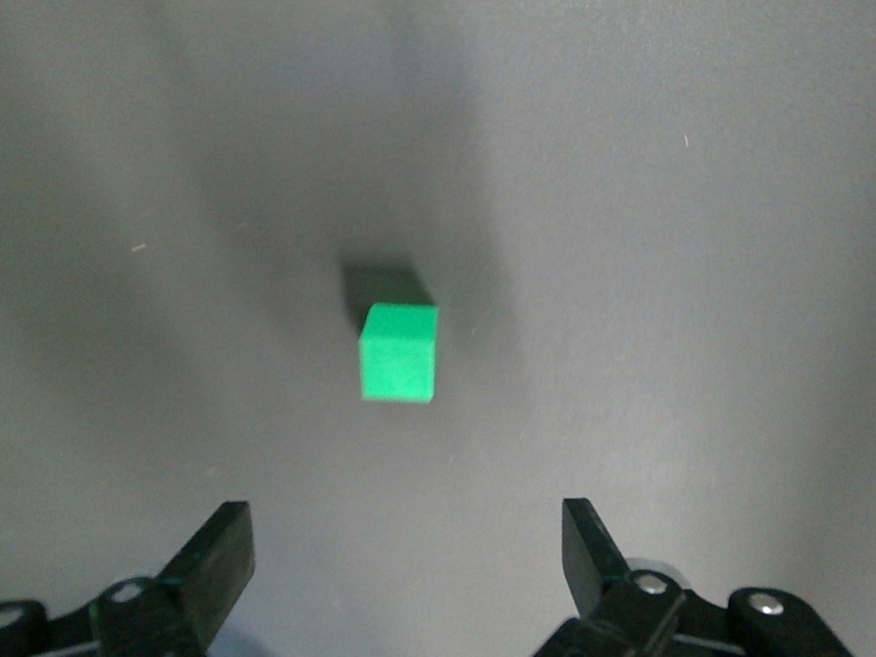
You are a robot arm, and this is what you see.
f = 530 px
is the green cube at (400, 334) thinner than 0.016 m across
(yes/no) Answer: no
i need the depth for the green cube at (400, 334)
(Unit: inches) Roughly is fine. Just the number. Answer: 10
